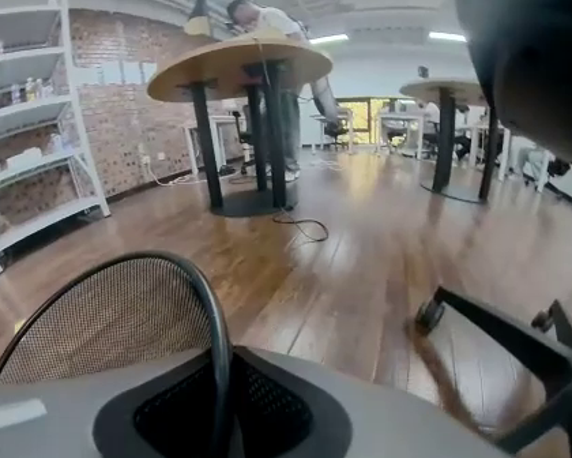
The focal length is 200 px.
Question: How far does the camera sit from the spot at pixel column 262, row 74?
Answer: 84.2 cm

Question: Of the spot at pixel column 136, row 177 and the spot at pixel column 327, row 184, which one is farther from the camera?
Answer: The spot at pixel column 136, row 177

Question: What distance is the spot at pixel column 368, row 239 from the camera at?
Answer: 78.6 cm

Question: How far is the spot at pixel column 273, row 251 from me, looking through this camera?
Answer: 72.0 cm

Question: The spot at pixel column 262, row 74 is how far from the spot at pixel column 368, row 239?
Answer: 84.1 cm

